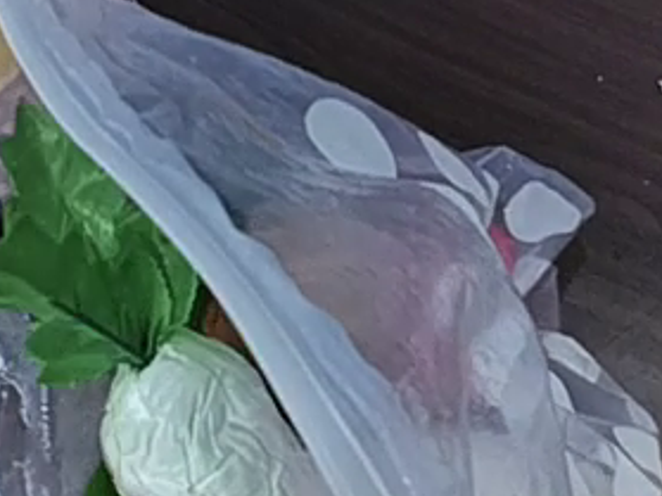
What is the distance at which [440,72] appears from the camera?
40.1cm

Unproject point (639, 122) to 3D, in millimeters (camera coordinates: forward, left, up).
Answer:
(364, -148, 60)

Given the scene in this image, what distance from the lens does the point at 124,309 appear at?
16.9 centimetres

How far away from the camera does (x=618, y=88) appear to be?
1.221ft

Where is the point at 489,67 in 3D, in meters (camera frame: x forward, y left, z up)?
(0.395, -0.080, 0.091)

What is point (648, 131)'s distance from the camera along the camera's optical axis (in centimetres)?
36.1

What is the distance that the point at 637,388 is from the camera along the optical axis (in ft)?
1.068

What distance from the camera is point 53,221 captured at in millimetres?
170

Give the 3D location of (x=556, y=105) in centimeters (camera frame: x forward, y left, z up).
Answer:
(37.8, -11.0, 6.9)

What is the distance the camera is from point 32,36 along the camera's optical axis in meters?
0.121

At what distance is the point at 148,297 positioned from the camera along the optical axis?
0.170 meters

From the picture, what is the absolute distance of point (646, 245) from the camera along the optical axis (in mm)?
345
